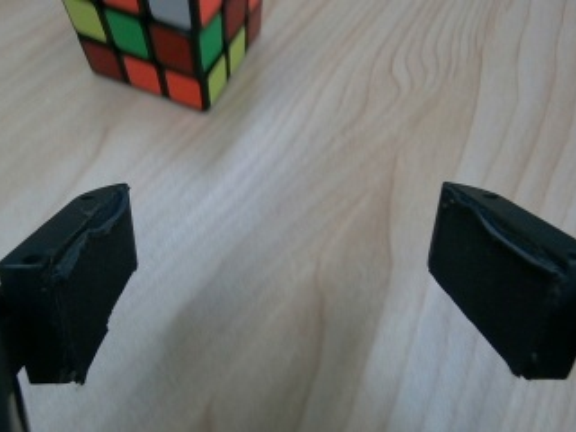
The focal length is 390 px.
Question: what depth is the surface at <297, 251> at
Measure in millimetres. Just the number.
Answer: 133

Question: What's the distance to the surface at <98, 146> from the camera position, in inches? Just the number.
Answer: 6

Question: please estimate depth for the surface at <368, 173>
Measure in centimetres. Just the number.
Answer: 15

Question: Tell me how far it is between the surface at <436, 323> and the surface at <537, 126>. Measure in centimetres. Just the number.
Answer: 10

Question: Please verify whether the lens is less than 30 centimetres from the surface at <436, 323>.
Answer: Yes

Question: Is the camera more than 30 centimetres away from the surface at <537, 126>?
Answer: No

